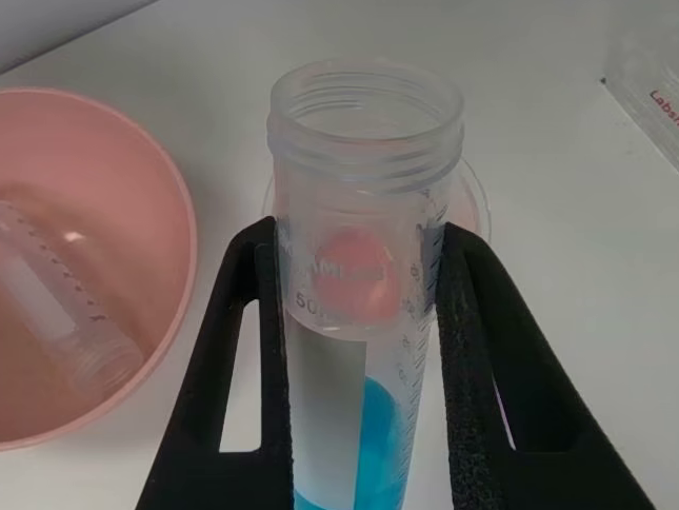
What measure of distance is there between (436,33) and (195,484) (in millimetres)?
371

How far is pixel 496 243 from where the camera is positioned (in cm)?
36.0

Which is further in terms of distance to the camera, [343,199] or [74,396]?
[74,396]

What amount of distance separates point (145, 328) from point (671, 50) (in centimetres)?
33.4

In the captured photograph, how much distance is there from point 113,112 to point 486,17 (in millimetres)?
239

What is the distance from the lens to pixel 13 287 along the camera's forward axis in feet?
0.959

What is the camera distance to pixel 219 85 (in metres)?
0.380

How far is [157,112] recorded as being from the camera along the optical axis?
371mm

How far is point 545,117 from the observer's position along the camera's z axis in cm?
39.0

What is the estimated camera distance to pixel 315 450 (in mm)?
134

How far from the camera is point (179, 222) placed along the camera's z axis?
0.279m

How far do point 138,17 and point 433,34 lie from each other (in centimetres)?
17.2

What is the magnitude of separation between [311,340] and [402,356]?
1.7cm

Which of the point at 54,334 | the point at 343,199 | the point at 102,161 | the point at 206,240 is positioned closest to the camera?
the point at 343,199

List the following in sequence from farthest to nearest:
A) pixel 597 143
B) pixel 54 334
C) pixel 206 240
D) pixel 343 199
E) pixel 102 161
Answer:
pixel 597 143, pixel 206 240, pixel 102 161, pixel 54 334, pixel 343 199

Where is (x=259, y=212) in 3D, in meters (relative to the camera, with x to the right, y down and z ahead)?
(-0.042, -0.022, 0.355)

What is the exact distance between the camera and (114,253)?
327 mm

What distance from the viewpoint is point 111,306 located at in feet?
1.054

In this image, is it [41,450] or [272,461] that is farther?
[41,450]

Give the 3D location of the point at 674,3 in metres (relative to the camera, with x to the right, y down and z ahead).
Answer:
(0.200, -0.151, 0.420)

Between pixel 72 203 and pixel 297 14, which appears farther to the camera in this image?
pixel 297 14

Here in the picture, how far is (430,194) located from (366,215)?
0.011 metres

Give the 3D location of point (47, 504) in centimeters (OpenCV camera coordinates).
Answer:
(-13.4, 11.4, 30.1)
